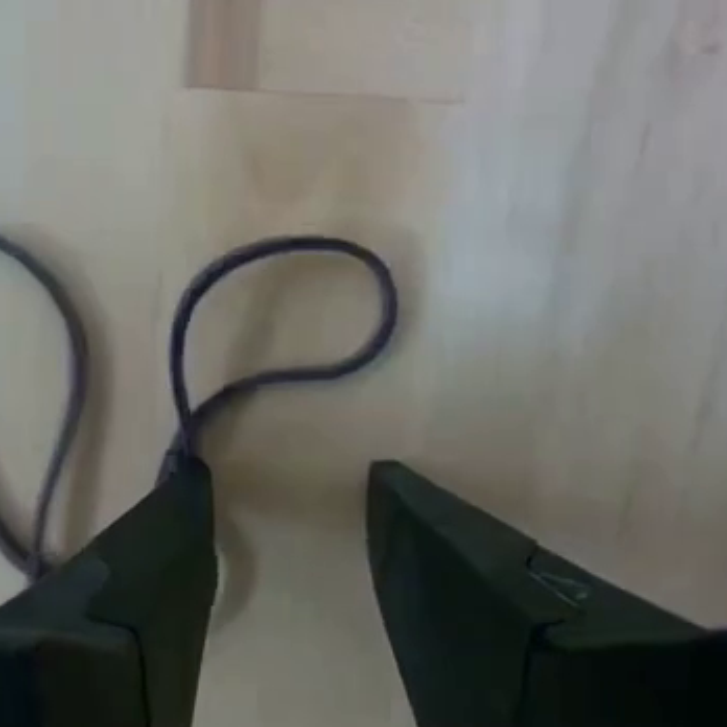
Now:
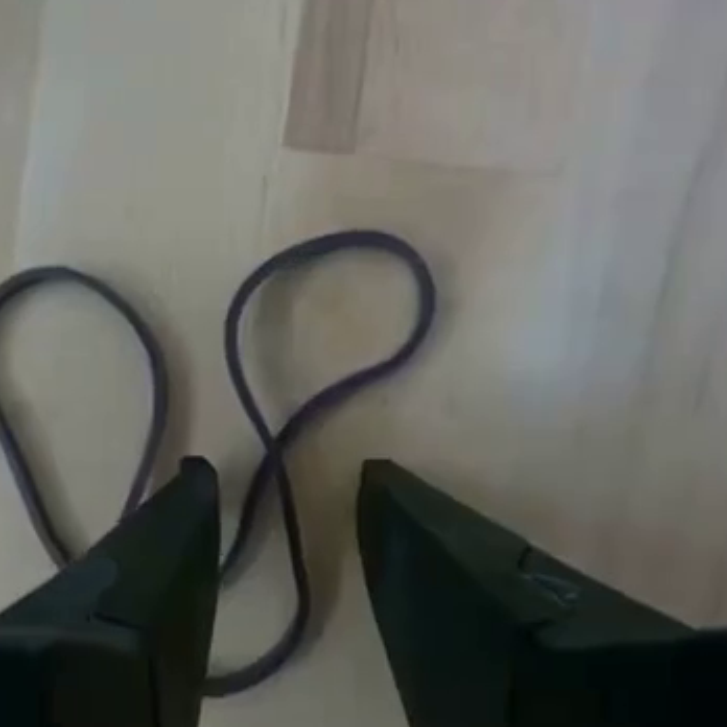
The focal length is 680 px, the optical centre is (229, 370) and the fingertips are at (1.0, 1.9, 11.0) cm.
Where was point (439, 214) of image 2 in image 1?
[344, 157]
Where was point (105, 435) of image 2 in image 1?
[27, 398]
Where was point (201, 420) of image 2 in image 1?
[121, 385]
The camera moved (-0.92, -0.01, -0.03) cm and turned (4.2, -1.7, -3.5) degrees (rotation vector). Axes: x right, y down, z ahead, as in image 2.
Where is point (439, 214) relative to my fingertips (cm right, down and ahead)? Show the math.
In image 1: (344, 157)
Lens distortion: small
Corrected for the turn = (344, 157) rotated by (-4.2, 1.7, 3.5) degrees = (374, 217)
Disparity in x = 374 − 439 = -65 px
Pixels from centre = 374 − 229 = 145 px
Depth = (focal length × move right − pixels from centre × move ahead) / disparity = (680 × (-0.92) − 145 × (-0.03)) / (-65) = (-625.6 − (-4.35)) / (-65) = -621.25 / (-65) = 9.6 cm
Right of the camera = (x − centre x) × depth / focal length = (439 − 229) × 9.6 / 680 = 3.0 cm
Down from the camera = (y − centre y) × depth / focal length = (214 − 370) × 9.6 / 680 = -2.2 cm
From the fingertips = (right, down, depth) − fingertips = (3.0, -2.2, 9.6) − (1.0, 1.9, 11.0) = (2.0, -4.1, -1.4) cm
Between the fingers? no
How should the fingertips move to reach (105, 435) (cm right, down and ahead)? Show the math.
In image 1: (27, 398)
Lens distortion: small
Corrected for the turn = (27, 398) rotated by (-4.2, 1.7, 3.5) degrees = (45, 436)
Disparity in x = 45 − 105 = -60 px
Pixels from centre = 45 − 229 = -184 px
Depth = (focal length × move right − pixels from centre × move ahead) / disparity = (680 × (-0.92) − (-184) × (-0.03)) / (-60) = (-625.6 − 5.52) / (-60) = -631.12 / (-60) = 10.5 cm
Right of the camera = (x − centre x) × depth / focal length = (105 − 229) × 10.5 / 680 = -1.9 cm
Down from the camera = (y − centre y) × depth / focal length = (435 − 370) × 10.5 / 680 = 1.0 cm
From the fingertips = (right, down, depth) − fingertips = (-1.9, 1.0, 10.5) − (1.0, 1.9, 11.0) = (-2.9, -0.9, -0.5) cm
Between the fingers? maybe
